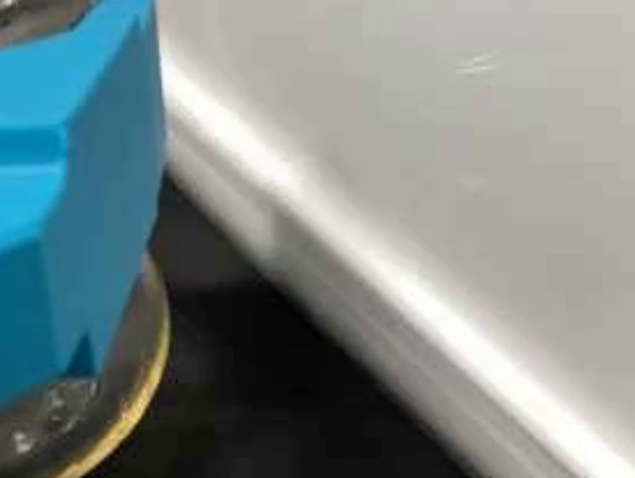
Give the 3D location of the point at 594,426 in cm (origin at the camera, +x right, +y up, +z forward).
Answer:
(5.2, -3.5, 19.0)

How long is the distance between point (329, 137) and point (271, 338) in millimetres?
58

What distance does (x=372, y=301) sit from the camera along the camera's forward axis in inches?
9.16

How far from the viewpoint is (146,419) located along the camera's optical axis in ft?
0.783

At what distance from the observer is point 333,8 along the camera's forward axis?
0.683 feet

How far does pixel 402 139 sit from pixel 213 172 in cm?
8.2

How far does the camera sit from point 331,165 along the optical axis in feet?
0.765

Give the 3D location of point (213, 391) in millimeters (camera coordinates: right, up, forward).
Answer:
(-25, -37, 245)

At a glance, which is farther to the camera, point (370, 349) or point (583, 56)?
point (370, 349)

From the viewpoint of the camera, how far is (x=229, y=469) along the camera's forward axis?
0.753 ft

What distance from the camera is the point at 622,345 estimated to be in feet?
0.576

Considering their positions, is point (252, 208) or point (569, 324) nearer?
point (569, 324)

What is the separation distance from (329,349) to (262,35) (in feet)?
0.264

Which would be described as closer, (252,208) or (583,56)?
(583,56)

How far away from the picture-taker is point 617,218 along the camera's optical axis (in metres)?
0.165

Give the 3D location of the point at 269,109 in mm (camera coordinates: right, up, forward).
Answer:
(-12, 32, 247)

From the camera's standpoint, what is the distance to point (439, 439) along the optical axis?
0.236 meters

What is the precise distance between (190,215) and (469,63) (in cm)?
13.0

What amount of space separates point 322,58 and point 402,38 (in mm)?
30

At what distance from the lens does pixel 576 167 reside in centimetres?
16.8
